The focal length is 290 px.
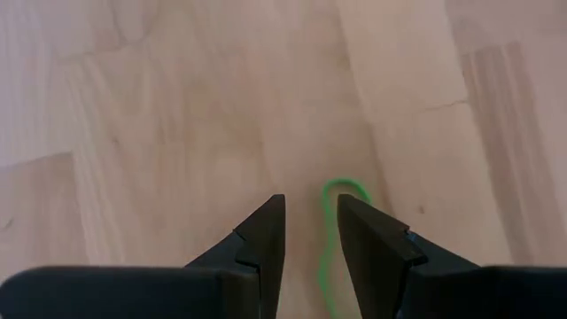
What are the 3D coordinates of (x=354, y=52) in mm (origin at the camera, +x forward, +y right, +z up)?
(129, 31, 49)

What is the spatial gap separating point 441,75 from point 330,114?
2.02 inches

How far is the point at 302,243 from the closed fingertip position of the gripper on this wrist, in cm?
2.4

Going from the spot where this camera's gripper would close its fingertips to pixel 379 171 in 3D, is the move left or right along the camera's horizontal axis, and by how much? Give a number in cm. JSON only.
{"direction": "right", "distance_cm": 3.1}

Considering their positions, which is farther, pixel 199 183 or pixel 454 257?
pixel 199 183

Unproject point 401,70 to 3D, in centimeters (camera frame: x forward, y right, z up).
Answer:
(12.7, 5.1, 4.1)

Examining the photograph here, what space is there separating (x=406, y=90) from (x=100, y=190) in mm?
149

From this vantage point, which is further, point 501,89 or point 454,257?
point 501,89

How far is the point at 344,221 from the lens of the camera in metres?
0.10

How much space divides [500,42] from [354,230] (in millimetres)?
110

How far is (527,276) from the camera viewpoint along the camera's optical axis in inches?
1.36

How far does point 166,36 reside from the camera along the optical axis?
137mm

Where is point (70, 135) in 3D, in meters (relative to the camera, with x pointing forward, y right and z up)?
(0.138, -0.105, 0.013)

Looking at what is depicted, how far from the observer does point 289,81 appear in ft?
0.43

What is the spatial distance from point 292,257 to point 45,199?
122 mm

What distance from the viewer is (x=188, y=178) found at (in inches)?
5.21

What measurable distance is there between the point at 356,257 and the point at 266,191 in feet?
0.18

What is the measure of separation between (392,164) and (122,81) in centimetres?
13.2

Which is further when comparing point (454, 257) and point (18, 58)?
point (18, 58)

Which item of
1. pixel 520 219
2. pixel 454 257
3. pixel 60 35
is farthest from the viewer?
pixel 60 35

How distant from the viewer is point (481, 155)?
0.12 meters

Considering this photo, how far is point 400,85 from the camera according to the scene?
0.416 ft

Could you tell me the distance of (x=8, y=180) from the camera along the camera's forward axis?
13.9 cm

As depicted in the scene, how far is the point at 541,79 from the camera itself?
0.12m

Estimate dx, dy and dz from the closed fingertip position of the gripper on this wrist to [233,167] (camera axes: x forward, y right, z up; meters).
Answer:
(0.021, -0.034, 0.016)

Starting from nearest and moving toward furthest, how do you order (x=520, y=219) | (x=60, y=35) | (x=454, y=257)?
1. (x=454, y=257)
2. (x=520, y=219)
3. (x=60, y=35)

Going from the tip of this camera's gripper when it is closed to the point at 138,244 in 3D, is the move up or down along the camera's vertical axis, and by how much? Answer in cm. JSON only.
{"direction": "down", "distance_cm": 1.9}
